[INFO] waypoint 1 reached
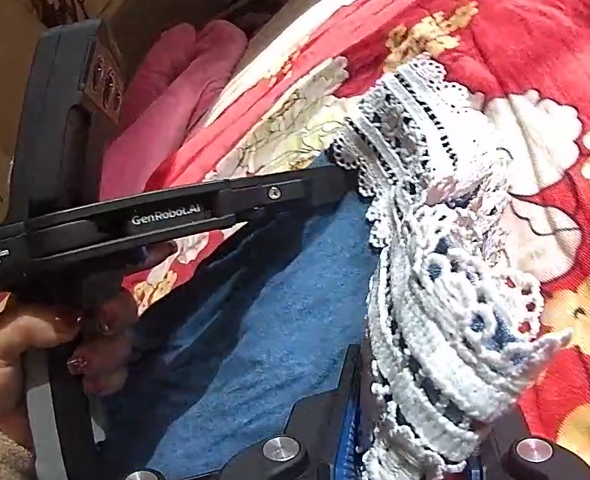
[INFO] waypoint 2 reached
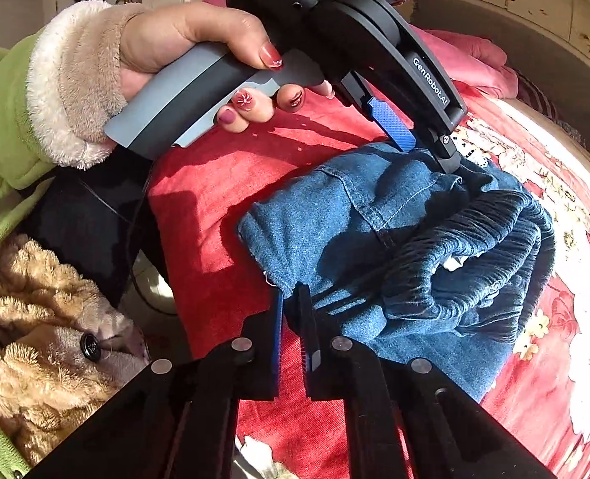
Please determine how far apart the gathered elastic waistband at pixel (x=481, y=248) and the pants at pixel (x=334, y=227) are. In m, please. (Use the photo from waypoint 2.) ~0.075 m.
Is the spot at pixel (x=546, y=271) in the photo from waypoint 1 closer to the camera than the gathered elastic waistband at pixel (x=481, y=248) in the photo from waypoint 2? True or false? False.
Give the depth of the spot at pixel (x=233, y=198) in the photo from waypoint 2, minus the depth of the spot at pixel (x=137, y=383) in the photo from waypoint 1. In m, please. -0.078 m.
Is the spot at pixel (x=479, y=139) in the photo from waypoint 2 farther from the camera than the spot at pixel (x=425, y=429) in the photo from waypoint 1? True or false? True.
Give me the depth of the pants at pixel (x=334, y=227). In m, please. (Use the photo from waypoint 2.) ~0.130 m.
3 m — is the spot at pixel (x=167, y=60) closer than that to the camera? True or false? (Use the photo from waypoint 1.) True.
